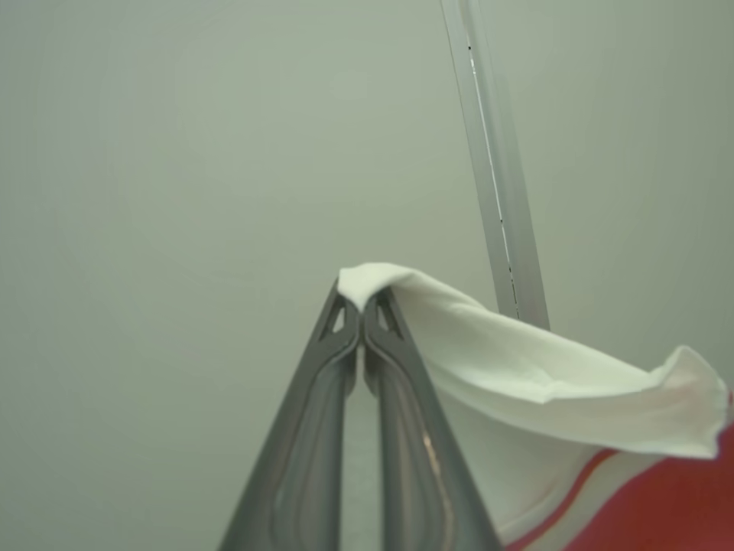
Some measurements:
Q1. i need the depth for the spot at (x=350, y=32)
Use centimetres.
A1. 47.8 cm from the camera.

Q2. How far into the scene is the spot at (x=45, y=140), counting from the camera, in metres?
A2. It's roughly 0.386 m from the lens.

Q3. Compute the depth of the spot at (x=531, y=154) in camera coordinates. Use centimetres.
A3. 53.9 cm, roughly.

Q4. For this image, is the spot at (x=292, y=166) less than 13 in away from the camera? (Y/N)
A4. N.

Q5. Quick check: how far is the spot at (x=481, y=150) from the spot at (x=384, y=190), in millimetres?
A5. It comes to 154 mm.

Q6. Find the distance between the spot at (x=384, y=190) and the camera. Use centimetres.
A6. About 49.8 cm.

